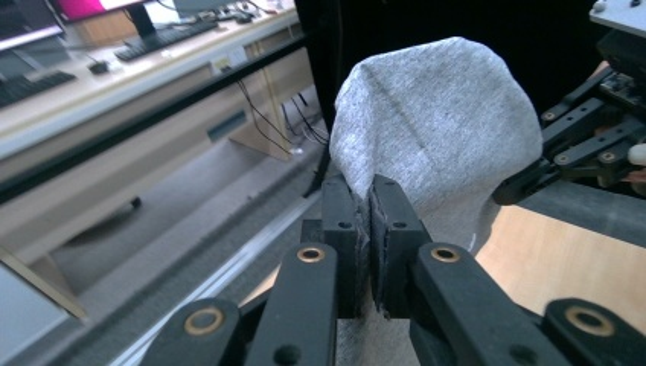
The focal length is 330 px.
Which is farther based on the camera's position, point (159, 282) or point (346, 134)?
point (159, 282)

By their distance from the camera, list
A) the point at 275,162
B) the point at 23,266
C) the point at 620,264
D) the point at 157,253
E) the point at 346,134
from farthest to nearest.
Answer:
the point at 275,162, the point at 157,253, the point at 23,266, the point at 620,264, the point at 346,134

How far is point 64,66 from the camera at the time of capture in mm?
1359

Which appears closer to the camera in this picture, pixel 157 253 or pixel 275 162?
pixel 157 253

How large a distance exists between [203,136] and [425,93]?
1.45 meters

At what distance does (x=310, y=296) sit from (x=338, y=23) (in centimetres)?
137.0

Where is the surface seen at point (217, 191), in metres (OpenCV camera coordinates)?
(-0.562, 0.043, 1.747)

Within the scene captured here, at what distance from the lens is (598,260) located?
1.630 ft

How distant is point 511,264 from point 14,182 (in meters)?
1.01

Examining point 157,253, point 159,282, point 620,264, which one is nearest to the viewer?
point 620,264

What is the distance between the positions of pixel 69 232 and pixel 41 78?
0.60 metres

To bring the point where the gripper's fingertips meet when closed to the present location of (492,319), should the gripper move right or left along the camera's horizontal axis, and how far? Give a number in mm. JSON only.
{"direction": "right", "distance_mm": 17}

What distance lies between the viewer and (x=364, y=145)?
0.330ft

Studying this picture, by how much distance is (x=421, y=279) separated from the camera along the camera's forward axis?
0.07m

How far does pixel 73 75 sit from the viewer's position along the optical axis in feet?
3.95

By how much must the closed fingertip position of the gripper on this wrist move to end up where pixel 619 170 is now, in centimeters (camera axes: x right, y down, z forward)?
(16.8, -1.5, 8.4)

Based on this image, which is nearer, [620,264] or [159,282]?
[620,264]

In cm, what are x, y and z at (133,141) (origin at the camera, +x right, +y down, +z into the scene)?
(-70.6, -15.6, 122.1)

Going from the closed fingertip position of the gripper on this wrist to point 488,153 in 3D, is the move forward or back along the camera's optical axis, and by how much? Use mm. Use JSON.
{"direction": "forward", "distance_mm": 26}

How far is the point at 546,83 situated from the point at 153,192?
1855mm

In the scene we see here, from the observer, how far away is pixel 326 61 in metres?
1.52

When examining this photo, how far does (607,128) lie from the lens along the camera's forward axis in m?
0.23

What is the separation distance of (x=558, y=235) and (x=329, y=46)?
115.6 cm

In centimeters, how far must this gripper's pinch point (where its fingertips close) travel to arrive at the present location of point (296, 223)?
138.9

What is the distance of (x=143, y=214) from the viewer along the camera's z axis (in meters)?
1.70

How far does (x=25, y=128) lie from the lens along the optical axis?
954 millimetres

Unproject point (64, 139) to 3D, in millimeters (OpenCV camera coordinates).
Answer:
(-814, -137, 1031)
